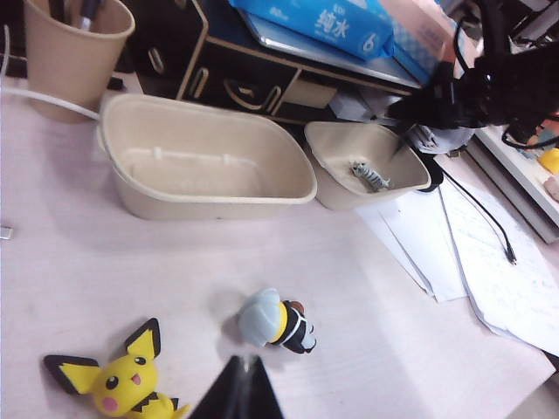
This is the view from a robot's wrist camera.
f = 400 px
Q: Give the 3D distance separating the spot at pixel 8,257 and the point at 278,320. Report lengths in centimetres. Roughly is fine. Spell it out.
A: seventeen centimetres
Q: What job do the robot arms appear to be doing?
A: Probably sorting small toys into bins
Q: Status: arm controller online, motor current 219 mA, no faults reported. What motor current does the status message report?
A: 219 mA
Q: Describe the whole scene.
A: A pale tabletop holds two beige bins, a beige cup and a couple of small toy figures, one of them a yellow character with black-tipped ears. Behind the bins are dark drawers with a blue package on top, and papers and a black cable lie on the right. A black robot arm reaches in from the upper right over the smaller bin.
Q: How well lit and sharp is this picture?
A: The scene is brightly lit and somewhat washed out, with the dark gripper part at the bottom edge looking blurry.
